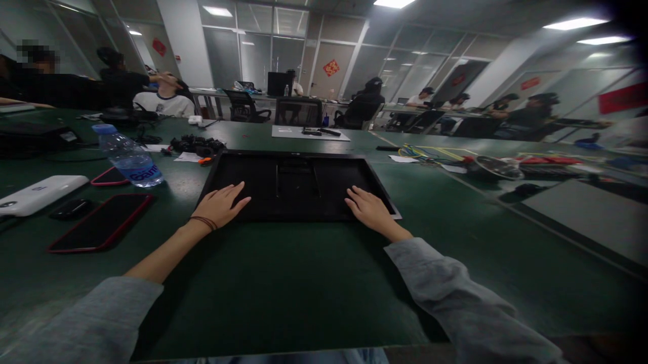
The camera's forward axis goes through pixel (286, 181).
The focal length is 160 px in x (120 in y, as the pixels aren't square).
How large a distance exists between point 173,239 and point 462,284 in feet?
1.421

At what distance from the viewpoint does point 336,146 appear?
0.866 m

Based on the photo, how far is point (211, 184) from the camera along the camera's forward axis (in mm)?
392

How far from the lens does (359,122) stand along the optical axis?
2737 millimetres

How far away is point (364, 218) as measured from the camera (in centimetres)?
33.5

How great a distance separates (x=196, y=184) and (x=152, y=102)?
175.1 centimetres

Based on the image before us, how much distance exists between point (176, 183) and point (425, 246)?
0.629 meters

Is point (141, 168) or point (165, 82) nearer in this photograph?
point (141, 168)

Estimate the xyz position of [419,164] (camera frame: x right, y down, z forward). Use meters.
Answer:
(0.632, -0.109, 0.743)

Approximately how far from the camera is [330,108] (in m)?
5.993

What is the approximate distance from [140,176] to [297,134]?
797 mm

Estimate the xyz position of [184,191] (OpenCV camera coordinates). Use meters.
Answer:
(-0.283, 0.037, 0.435)

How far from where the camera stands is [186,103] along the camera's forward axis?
148.5 cm

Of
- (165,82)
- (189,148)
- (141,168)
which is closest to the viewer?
(141,168)

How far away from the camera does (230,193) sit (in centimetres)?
35.8

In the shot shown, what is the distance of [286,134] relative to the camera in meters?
0.938

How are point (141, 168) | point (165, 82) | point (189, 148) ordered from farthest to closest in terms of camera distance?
point (165, 82)
point (189, 148)
point (141, 168)

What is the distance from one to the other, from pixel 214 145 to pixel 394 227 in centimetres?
69.5

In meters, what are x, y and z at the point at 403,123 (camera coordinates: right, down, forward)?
(3.583, -2.332, 4.785)

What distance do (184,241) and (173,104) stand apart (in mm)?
1876

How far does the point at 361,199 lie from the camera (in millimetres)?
380
